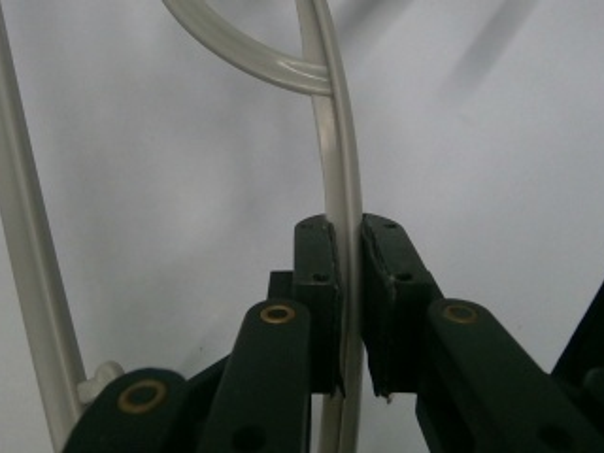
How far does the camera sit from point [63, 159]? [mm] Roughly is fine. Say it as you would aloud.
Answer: One hundred fifty millimetres
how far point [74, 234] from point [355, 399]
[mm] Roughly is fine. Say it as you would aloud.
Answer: One hundred twelve millimetres
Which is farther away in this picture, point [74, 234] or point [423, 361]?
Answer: Point [74, 234]
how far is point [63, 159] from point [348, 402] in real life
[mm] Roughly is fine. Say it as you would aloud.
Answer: One hundred thirty-two millimetres
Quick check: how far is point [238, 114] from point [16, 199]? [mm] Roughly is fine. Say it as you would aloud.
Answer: Eighty-three millimetres
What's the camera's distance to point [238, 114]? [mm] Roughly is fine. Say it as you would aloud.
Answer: One hundred fifty-five millimetres
